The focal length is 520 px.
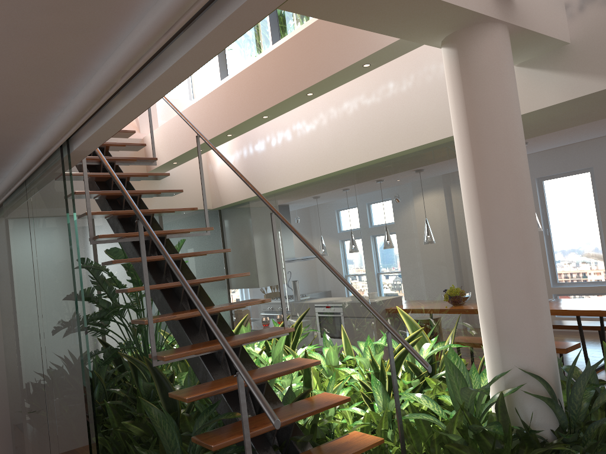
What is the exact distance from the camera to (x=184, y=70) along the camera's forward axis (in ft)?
6.02

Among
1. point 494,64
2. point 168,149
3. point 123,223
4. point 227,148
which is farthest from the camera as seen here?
point 227,148

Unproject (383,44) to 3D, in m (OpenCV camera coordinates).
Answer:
(0.46, -1.05, 3.01)

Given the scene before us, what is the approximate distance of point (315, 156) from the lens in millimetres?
4730

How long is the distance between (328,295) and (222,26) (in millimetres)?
3638

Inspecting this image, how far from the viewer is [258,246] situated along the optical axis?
5815 mm

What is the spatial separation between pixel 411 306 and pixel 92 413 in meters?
2.44

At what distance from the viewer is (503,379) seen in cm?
247

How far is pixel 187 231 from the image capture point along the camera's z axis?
347 cm

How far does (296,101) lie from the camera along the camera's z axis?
3842mm

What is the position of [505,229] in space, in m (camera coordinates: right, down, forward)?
(0.95, 0.01, 2.46)

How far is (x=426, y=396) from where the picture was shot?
2629 millimetres

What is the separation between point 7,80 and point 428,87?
106 inches

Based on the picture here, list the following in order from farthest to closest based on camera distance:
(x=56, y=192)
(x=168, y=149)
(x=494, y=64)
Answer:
(x=168, y=149)
(x=56, y=192)
(x=494, y=64)

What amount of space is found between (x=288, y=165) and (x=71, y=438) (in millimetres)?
3000

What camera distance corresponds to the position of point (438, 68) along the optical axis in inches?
143

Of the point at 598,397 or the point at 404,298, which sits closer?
the point at 598,397

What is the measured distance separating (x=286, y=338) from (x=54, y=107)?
2677 mm

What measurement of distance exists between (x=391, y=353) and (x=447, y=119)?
1.89 metres

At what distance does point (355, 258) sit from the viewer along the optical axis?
4614mm

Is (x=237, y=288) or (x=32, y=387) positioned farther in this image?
(x=237, y=288)

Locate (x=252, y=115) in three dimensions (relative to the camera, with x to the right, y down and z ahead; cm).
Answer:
(-39, -87, 411)

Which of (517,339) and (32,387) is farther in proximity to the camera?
(32,387)
